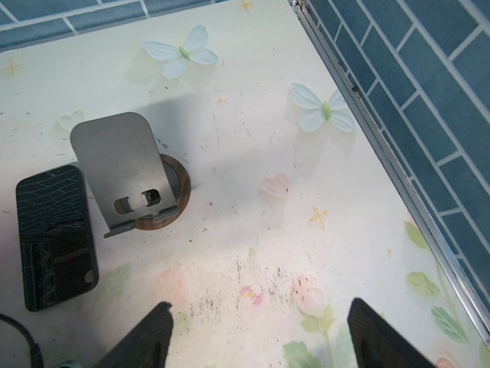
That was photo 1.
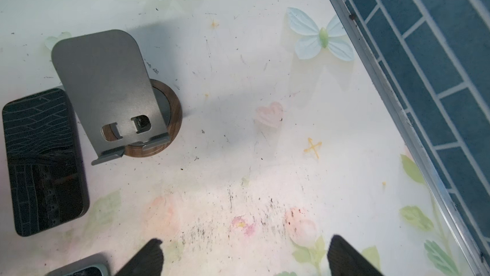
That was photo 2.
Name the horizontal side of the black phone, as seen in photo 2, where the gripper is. right
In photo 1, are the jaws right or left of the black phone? right
